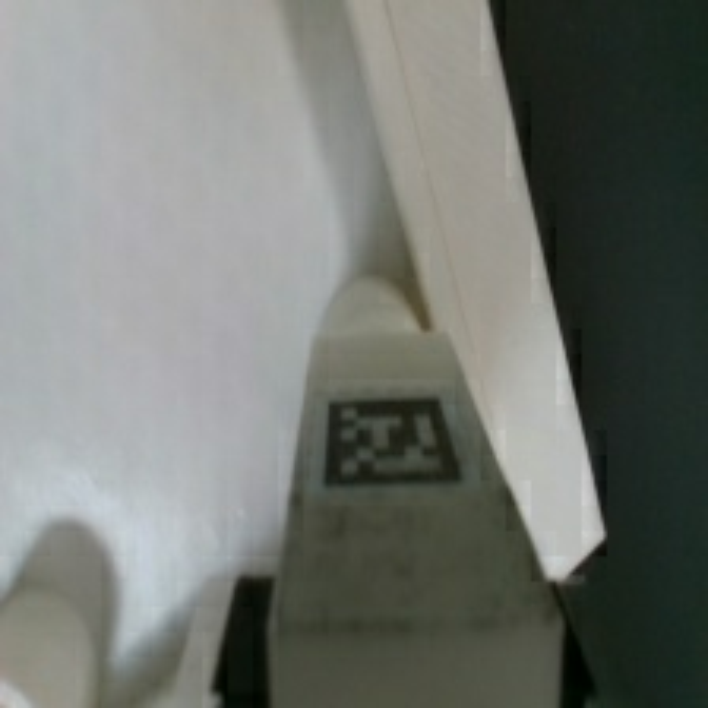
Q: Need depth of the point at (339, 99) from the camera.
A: 13.4 cm from the camera.
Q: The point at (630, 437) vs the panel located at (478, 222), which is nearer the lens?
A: It's the panel located at (478, 222).
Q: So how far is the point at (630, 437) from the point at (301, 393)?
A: That's roughly 10.3 cm.
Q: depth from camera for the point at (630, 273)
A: It's roughly 15.0 cm from the lens.
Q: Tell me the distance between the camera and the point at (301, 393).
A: Depth: 14.5 cm.
